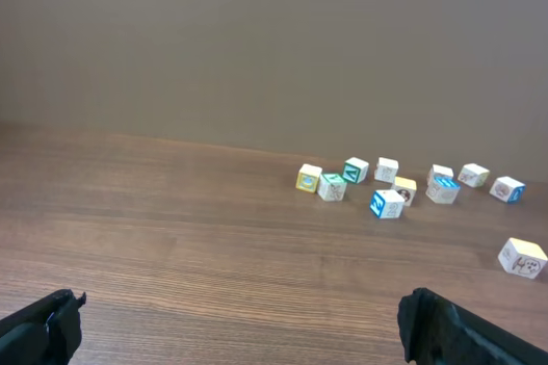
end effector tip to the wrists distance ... 0.05 metres.
